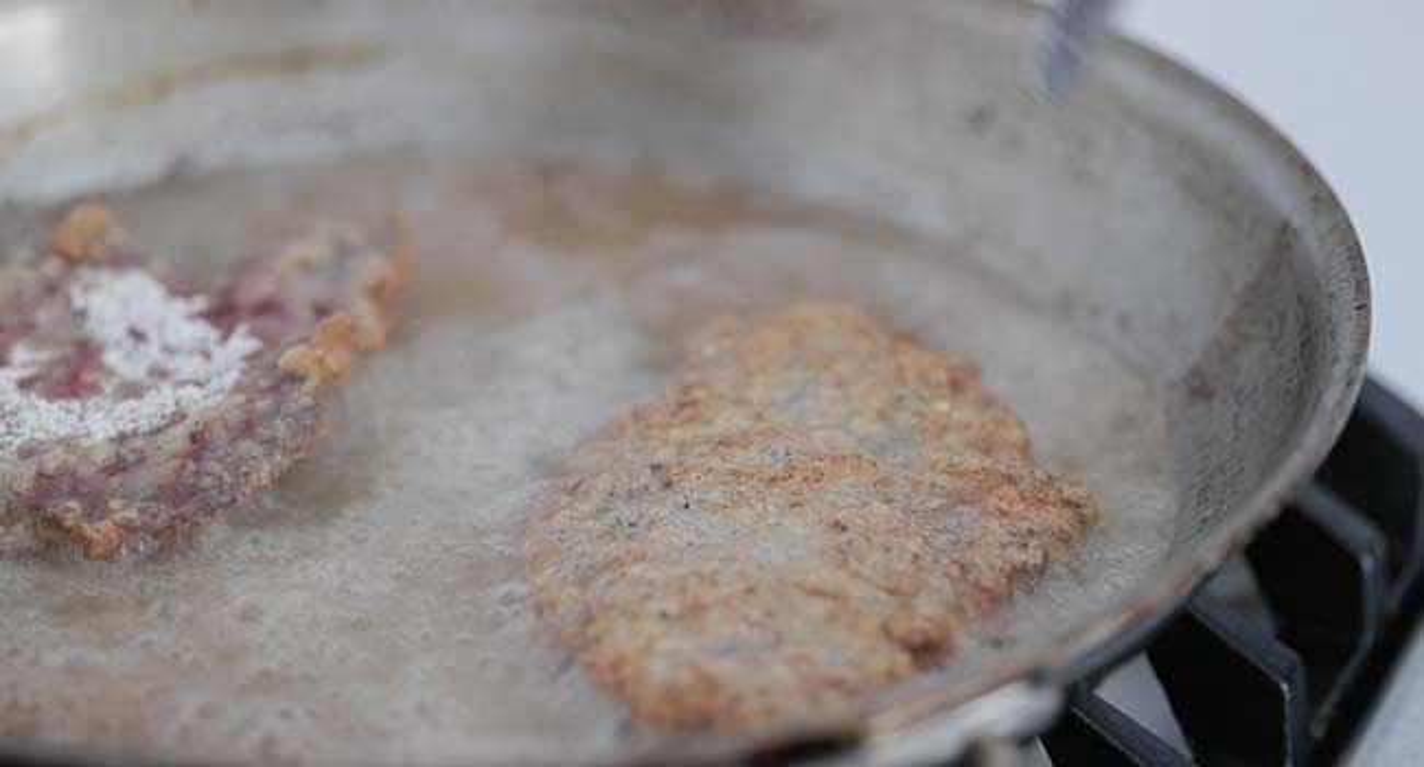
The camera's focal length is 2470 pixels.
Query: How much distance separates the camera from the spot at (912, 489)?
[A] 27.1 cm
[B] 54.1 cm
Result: B
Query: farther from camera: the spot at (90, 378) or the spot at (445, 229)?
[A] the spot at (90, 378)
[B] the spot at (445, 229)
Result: B
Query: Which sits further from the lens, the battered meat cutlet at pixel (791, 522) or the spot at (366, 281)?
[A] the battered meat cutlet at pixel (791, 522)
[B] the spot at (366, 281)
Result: B
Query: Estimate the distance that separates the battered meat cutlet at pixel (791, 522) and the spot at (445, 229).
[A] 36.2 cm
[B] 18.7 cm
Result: B
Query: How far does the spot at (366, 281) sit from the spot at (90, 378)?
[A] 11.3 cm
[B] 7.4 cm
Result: B
